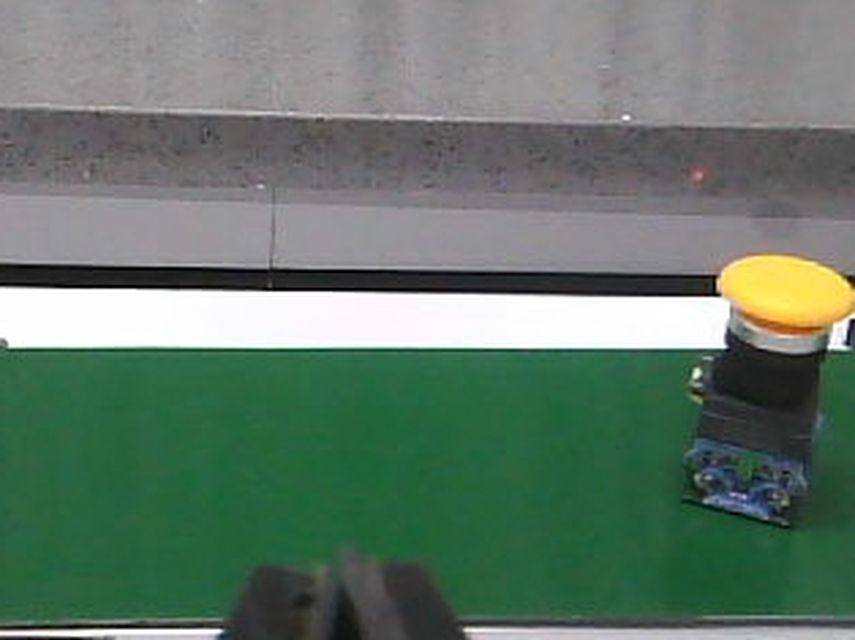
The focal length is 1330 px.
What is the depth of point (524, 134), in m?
0.636
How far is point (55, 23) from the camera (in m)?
0.736
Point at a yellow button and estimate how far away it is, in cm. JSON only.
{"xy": [796, 295], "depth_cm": 39.6}
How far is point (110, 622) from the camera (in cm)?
36.1
